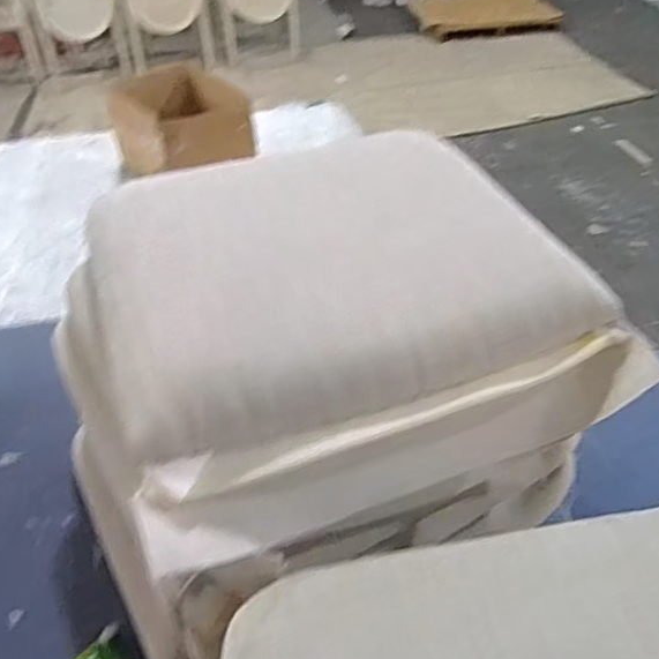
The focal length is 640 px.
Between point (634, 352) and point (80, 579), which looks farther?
point (80, 579)

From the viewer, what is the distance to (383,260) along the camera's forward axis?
0.59m

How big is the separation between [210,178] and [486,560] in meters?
0.46

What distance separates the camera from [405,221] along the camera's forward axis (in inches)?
24.49

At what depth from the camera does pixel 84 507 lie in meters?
0.81

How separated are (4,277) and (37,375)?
26.70 inches

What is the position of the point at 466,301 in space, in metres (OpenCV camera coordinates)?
(0.121, -0.025, 0.563)

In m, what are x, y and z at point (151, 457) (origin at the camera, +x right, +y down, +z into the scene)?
(-0.129, 0.093, 0.475)

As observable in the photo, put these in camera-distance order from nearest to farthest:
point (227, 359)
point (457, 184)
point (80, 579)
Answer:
point (227, 359) < point (457, 184) < point (80, 579)

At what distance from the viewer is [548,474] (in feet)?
2.24

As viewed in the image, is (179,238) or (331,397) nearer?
(331,397)

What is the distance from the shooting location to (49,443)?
0.90 meters

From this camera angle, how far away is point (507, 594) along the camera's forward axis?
1.527 ft

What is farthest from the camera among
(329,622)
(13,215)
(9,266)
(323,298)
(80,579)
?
(13,215)

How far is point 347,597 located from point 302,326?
0.21 meters

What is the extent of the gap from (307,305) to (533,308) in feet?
0.66

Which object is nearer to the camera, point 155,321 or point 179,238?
point 155,321

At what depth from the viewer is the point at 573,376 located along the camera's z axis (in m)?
0.58

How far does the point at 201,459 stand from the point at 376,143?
1.332 ft

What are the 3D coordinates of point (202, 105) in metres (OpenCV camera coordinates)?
(-0.380, -0.672, 1.890)

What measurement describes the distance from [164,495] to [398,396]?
19.4 cm

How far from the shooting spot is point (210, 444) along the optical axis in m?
0.49

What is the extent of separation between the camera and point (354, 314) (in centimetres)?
55.1
